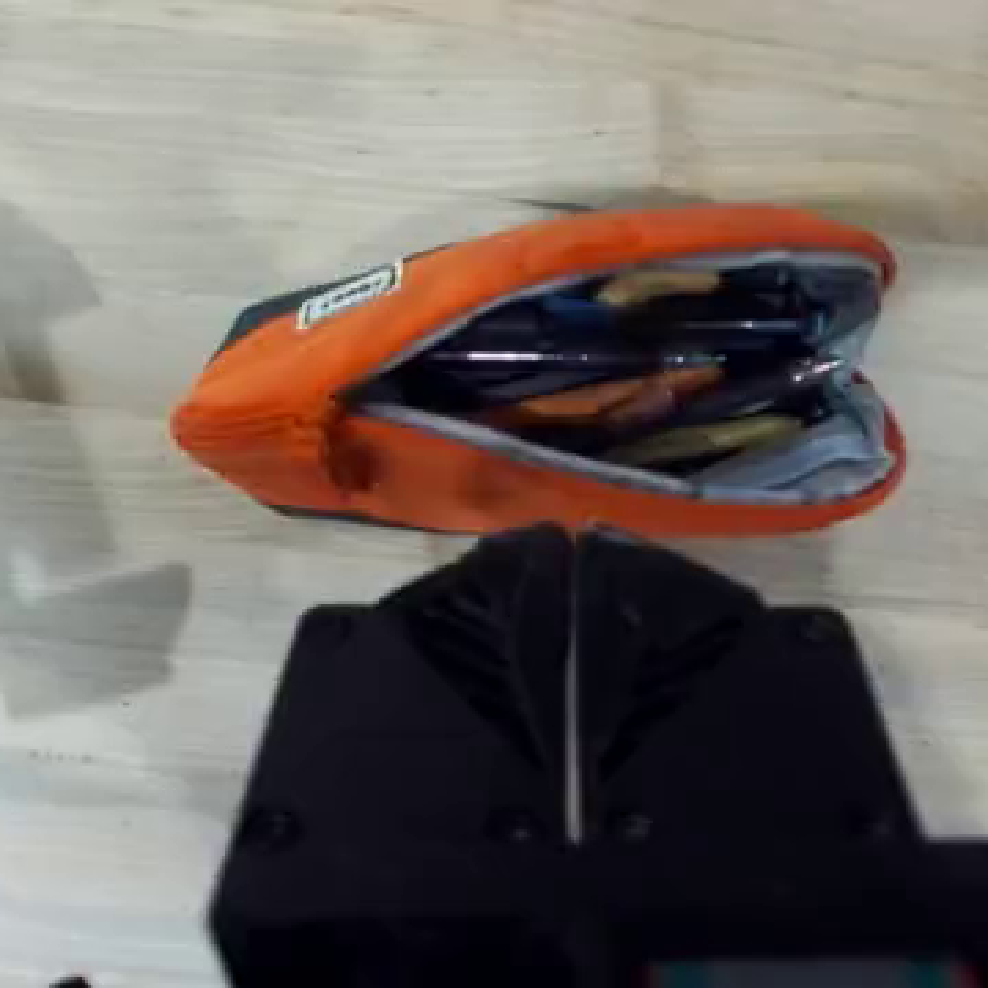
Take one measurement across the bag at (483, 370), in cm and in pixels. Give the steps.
Real size: about 20.6 cm
Opposite edges: (207, 370), (854, 370)
Apparent size = 854 - 207 = 647 px
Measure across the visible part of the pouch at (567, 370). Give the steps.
Real size: about 20.6 cm
Opposite edges: (207, 370), (854, 370)
Apparent size = 854 - 207 = 647 px
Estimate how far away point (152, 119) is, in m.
0.357
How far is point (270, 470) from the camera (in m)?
0.305
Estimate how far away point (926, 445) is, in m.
0.369
